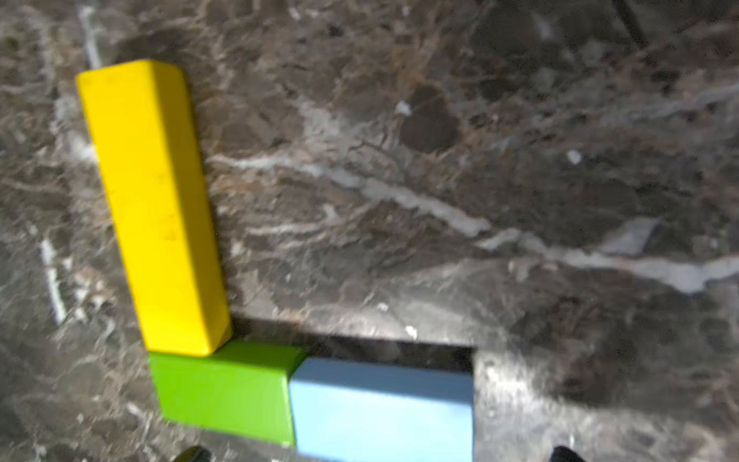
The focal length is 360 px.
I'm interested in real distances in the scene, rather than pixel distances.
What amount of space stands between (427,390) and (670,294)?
0.225 ft

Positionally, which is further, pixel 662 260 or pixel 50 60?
pixel 50 60

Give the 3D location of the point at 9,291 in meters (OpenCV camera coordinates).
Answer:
(-0.177, 0.028, 0.176)

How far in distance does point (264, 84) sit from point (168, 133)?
33 millimetres

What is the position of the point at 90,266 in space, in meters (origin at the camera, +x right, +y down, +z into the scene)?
(-0.119, 0.014, 0.154)

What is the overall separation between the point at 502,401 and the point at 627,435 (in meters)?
0.035

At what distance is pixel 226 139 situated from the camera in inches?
4.71

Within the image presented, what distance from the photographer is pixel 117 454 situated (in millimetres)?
181

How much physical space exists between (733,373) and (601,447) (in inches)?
1.53

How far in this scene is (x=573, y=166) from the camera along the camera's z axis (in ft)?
0.299

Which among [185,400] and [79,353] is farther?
[79,353]

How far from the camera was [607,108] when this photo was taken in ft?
0.284

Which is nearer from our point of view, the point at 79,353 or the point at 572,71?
the point at 572,71

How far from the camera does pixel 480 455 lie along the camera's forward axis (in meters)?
0.117

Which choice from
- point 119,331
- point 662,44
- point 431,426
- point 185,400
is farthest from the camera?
point 119,331

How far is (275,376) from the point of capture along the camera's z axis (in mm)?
117

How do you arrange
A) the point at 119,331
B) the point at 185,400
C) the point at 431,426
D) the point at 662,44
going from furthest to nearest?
1. the point at 119,331
2. the point at 185,400
3. the point at 431,426
4. the point at 662,44

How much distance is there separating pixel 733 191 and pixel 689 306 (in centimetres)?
2.7

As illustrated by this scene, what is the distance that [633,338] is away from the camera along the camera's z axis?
9.5cm

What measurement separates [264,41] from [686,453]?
16.4 centimetres

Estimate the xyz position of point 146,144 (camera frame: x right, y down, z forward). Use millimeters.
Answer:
(-68, -24, 112)

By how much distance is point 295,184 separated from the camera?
116 mm

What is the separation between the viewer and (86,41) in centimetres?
12.8
